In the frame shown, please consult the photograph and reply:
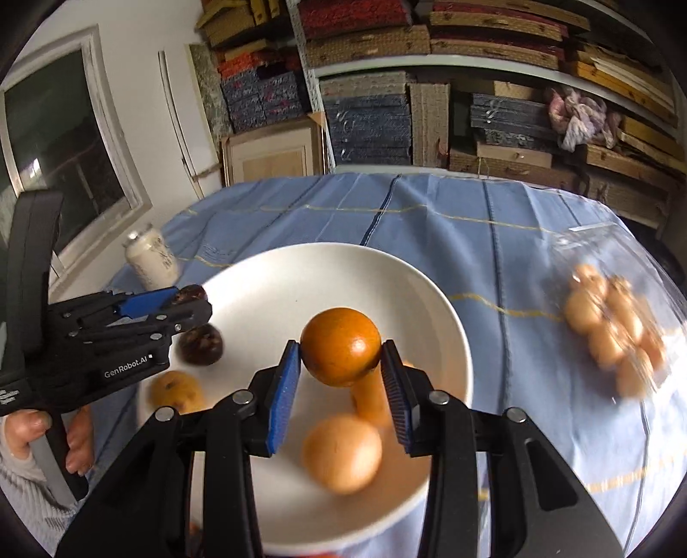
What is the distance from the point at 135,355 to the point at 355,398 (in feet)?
0.396

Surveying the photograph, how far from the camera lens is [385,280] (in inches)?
8.68

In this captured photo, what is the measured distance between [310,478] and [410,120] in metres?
1.213

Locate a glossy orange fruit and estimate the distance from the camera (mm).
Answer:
(341,341), 110 mm

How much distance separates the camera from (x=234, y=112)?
48.87 inches

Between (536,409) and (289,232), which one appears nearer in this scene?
(536,409)

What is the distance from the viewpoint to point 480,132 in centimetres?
83.9

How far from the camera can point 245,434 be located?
6.1cm

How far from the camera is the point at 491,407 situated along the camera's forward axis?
0.144 meters

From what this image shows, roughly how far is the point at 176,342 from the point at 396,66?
1211 millimetres

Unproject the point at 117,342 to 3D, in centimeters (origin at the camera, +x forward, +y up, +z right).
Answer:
(9.7, -3.1, -11.4)

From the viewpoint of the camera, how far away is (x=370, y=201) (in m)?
0.397

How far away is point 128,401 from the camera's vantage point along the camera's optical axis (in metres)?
0.187

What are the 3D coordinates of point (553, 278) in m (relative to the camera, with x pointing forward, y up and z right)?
(0.212, 0.005, 0.230)

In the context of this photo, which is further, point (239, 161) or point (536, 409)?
point (239, 161)

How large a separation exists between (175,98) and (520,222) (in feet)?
5.187

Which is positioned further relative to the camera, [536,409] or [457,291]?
[457,291]

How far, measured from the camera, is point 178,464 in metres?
0.045
